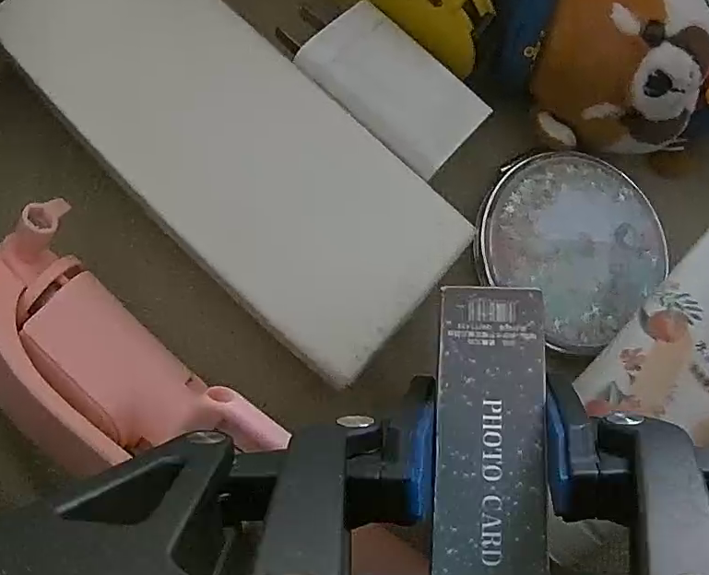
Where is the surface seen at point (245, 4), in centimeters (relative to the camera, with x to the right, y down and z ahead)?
(-4.1, -9.9, 23.3)

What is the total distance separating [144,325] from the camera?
190mm

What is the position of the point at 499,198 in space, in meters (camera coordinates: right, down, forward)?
(0.048, -0.029, 0.227)

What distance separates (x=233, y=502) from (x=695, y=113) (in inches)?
8.38

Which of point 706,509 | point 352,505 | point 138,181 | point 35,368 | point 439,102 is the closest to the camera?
point 706,509

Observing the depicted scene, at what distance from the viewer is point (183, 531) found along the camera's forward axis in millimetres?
78

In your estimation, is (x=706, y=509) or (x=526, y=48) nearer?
(x=706, y=509)

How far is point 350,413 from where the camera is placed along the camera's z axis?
0.20 meters

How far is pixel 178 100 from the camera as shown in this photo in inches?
7.58

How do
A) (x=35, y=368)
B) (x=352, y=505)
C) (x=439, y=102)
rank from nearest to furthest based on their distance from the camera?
1. (x=352, y=505)
2. (x=35, y=368)
3. (x=439, y=102)

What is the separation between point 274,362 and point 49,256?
0.07m

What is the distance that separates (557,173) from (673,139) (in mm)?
46

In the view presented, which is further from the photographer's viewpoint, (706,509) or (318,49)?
(318,49)

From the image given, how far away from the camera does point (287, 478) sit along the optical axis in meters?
0.09

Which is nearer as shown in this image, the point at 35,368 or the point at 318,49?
the point at 35,368

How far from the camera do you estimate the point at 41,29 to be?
7.39 inches

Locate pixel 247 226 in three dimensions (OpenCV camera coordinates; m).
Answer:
(-0.029, -0.016, 0.188)

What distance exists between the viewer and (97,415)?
160mm

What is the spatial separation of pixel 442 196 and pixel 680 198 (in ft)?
0.35

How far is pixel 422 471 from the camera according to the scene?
106 millimetres

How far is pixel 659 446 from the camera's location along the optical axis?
0.09 meters

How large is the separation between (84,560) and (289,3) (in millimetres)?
213

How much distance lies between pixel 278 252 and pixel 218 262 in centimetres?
1.7
